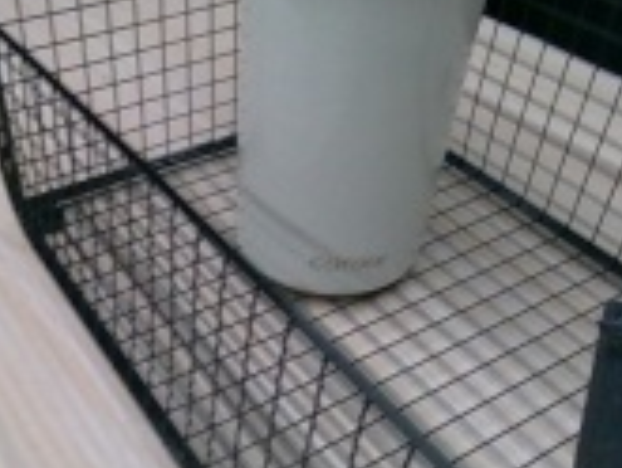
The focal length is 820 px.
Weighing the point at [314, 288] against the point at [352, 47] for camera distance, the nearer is the point at [352, 47].
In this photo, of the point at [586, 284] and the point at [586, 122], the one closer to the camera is the point at [586, 284].
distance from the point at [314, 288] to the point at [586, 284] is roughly 11 centimeters
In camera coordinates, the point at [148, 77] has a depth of 49 centimeters.
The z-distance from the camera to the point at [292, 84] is 28 centimeters.
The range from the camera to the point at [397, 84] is 27 centimeters.
